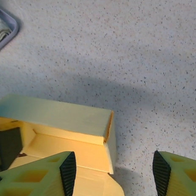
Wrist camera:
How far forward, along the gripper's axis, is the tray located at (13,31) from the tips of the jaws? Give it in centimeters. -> Estimated 36.4cm.
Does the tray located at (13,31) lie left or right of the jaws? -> Confirmed: left.
